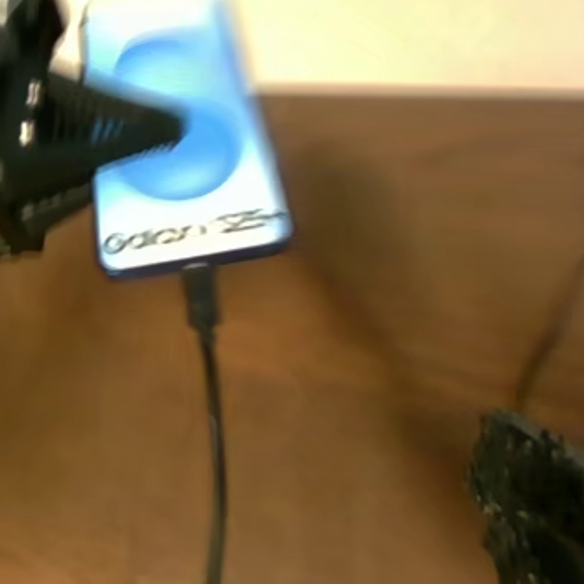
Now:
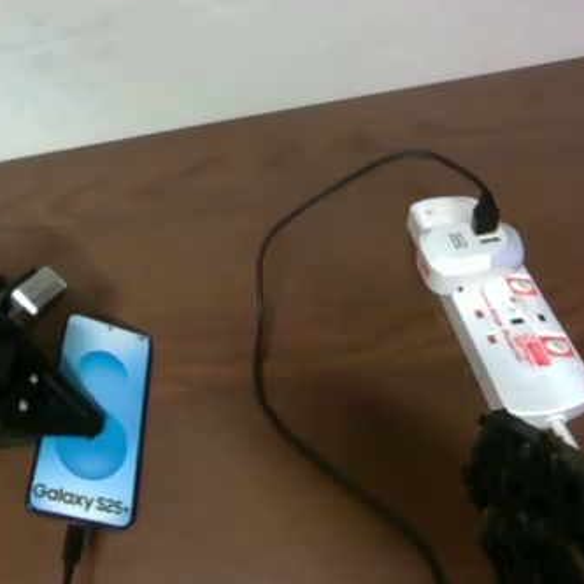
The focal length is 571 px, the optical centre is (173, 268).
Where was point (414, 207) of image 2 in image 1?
out of view
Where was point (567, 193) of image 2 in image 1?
out of view
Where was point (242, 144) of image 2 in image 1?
[551, 125]
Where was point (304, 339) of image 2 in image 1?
out of view
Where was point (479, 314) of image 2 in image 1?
out of view
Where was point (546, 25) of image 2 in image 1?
out of view
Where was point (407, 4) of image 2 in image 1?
out of view
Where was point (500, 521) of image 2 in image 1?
on the gripper
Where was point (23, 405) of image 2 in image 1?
moved
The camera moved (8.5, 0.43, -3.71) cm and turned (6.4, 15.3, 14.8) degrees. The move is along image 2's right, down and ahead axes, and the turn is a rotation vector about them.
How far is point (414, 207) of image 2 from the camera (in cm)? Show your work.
Match in image 1: out of view, so can't triangulate
Depth by eye ≈ 49.0 cm
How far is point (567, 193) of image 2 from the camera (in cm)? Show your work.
Match in image 1: out of view, so can't triangulate
Depth by eye ≈ 50.5 cm
